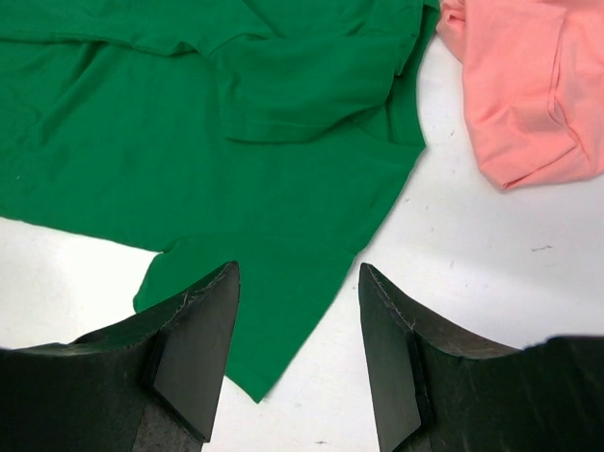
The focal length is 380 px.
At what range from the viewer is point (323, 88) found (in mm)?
348

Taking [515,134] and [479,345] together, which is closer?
[479,345]

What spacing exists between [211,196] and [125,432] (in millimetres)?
335

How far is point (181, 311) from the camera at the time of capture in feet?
0.309

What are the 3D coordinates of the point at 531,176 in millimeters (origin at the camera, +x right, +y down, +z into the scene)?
(213, -46, 345)

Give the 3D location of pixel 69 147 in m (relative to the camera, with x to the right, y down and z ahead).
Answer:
(-0.248, -0.084, 0.407)

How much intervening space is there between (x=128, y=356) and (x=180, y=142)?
36.0cm

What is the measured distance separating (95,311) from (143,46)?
281 millimetres

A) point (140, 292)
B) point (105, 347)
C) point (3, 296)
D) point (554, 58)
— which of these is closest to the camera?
point (105, 347)

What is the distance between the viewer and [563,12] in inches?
12.78

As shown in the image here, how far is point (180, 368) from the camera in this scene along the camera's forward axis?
0.277 ft

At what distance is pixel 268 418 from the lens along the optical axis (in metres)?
0.380

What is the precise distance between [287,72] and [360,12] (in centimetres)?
9.3

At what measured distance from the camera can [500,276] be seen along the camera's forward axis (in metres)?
0.354

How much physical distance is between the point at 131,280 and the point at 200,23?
0.273 metres

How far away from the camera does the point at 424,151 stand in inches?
14.38

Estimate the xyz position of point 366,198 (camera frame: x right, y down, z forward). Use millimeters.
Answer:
(63, -27, 368)

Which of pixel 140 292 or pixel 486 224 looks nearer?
pixel 486 224

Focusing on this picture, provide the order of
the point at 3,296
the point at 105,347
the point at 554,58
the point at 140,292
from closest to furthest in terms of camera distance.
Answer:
1. the point at 105,347
2. the point at 554,58
3. the point at 140,292
4. the point at 3,296

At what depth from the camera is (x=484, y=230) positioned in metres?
0.357

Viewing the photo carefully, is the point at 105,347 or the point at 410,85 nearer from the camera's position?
the point at 105,347

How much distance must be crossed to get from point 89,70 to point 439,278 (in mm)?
419

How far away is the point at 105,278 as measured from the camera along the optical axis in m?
0.404
